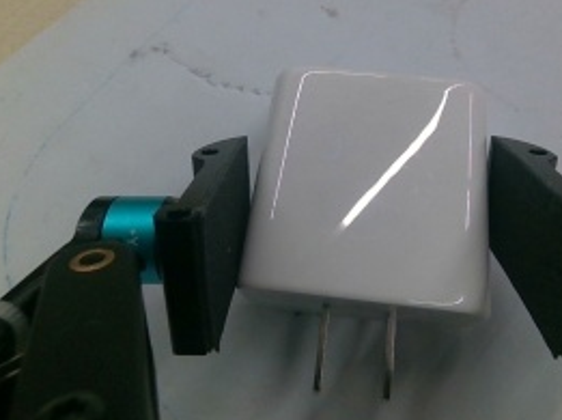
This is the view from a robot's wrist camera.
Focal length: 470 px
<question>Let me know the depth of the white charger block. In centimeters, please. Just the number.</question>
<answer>8.1</answer>
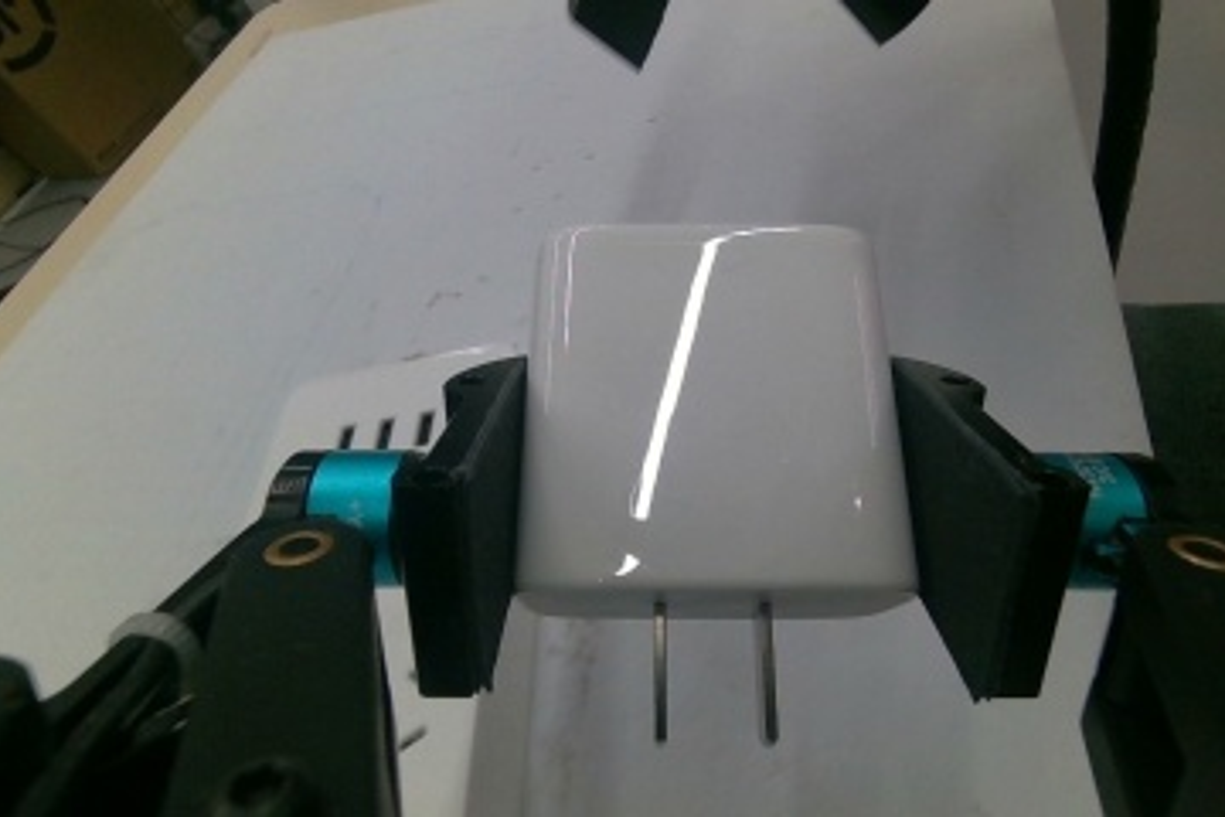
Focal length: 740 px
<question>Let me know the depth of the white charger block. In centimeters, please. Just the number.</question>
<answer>9.3</answer>
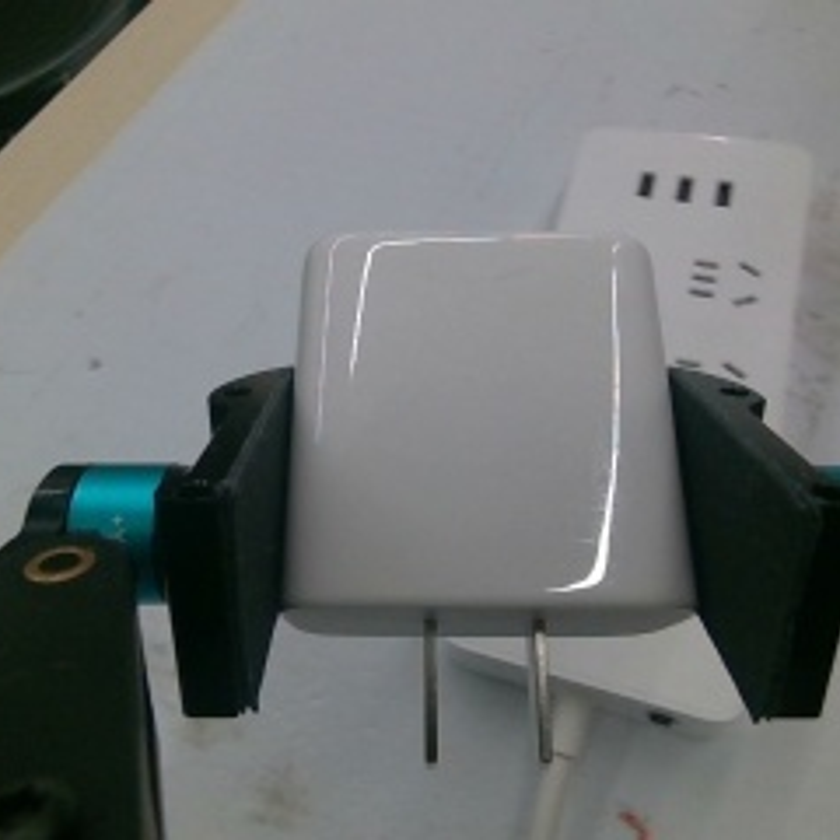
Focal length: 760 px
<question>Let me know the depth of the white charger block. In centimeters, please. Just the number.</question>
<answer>9.5</answer>
